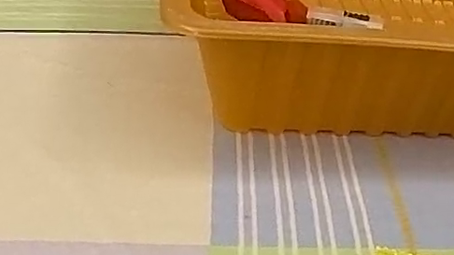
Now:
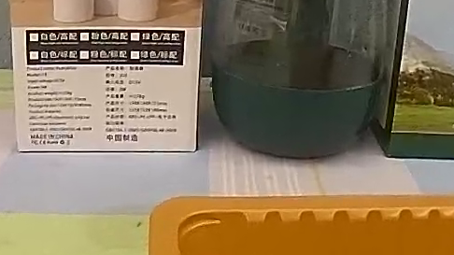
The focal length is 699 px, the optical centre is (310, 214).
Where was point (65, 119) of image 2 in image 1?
out of view
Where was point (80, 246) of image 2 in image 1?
out of view
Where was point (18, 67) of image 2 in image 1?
out of view
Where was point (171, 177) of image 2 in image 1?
out of view
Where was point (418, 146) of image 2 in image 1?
out of view
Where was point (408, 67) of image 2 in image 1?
out of view
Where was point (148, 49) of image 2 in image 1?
out of view
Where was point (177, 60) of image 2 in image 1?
out of view
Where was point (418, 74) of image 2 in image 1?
out of view
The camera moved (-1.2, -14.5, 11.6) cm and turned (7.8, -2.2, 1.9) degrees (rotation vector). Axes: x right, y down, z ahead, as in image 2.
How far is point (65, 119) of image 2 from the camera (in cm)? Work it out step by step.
Match in image 1: out of view, so can't triangulate
Depth by eye ≈ 47.5 cm
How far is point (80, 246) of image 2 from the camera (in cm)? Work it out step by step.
Match in image 1: out of view, so can't triangulate
Depth by eye ≈ 38.9 cm
